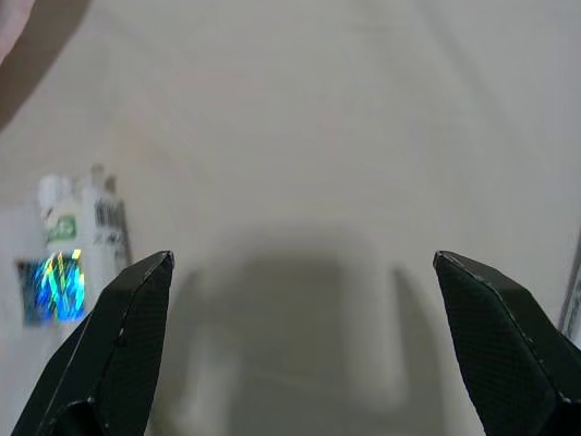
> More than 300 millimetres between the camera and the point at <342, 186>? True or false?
False.
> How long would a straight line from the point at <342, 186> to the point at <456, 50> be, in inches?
3.5 inches.
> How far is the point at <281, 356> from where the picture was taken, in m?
0.163 metres.
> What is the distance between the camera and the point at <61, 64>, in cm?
21.2 centimetres.
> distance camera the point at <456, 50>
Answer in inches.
8.2 inches.
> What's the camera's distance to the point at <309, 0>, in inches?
8.8 inches.
